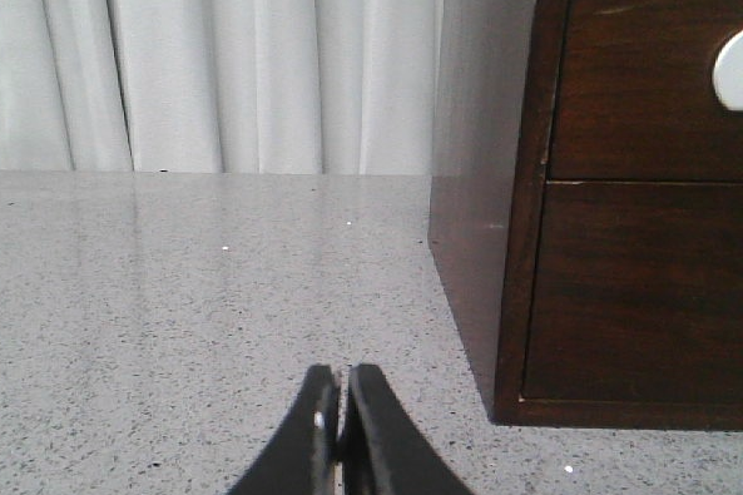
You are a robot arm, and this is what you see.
(1) Tell the distance of the fingers tips to the drawer at [638, 302].
Solution: About 19.4 centimetres
